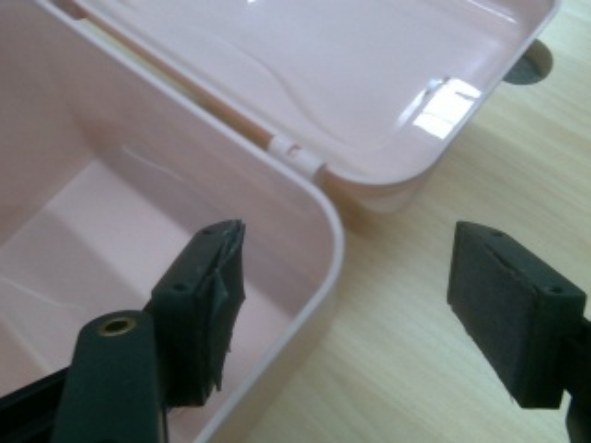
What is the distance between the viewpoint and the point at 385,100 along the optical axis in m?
0.189

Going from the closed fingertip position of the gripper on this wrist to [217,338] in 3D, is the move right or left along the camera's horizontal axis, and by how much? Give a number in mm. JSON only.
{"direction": "left", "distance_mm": 28}

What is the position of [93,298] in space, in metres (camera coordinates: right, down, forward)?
(-0.130, 0.049, 0.261)

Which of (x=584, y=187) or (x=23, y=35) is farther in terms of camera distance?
(x=584, y=187)

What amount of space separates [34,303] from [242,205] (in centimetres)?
15.6

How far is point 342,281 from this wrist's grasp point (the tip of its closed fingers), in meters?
0.141

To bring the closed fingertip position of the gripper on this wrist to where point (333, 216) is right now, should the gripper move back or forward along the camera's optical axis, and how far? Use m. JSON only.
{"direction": "forward", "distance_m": 0.020}

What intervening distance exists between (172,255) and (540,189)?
0.808 ft

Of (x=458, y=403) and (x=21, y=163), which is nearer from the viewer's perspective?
(x=458, y=403)

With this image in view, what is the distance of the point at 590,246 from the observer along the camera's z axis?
0.241 m

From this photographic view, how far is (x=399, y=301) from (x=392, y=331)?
1.8cm

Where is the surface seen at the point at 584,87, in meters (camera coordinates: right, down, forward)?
(0.210, -0.097, 0.282)

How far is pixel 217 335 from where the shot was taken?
0.077 m

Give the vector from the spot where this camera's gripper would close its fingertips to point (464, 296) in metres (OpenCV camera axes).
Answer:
(0.027, 0.009, -0.019)

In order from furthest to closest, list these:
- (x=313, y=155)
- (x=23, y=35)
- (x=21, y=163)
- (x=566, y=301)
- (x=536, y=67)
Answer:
(x=536, y=67) > (x=21, y=163) > (x=23, y=35) > (x=313, y=155) > (x=566, y=301)

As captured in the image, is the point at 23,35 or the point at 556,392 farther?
the point at 23,35

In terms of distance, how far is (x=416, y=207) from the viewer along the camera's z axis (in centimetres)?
26.1

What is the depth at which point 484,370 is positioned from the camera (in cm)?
22.3

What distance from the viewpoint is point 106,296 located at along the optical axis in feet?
0.854

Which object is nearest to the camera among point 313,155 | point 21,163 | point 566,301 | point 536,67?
point 566,301

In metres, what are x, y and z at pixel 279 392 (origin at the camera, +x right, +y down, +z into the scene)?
(-0.009, 0.096, 0.226)

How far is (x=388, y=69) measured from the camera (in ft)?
0.644

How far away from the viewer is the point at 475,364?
8.82 inches

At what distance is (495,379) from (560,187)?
133mm

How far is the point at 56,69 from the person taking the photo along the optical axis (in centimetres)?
22.7

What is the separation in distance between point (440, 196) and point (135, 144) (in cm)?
21.4

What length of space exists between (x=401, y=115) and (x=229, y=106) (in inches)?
3.07
